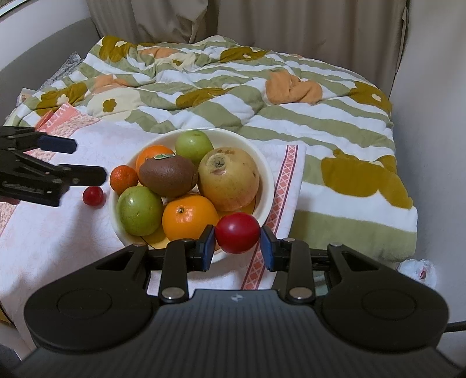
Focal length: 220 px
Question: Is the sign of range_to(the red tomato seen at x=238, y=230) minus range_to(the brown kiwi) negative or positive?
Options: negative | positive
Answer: negative

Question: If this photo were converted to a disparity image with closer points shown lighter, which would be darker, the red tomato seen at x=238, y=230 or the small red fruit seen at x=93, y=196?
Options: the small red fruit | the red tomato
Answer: the small red fruit

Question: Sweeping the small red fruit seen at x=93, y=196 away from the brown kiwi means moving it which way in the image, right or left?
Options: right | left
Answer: left

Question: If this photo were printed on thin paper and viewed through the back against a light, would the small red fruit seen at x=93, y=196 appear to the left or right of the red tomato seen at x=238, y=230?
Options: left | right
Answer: right

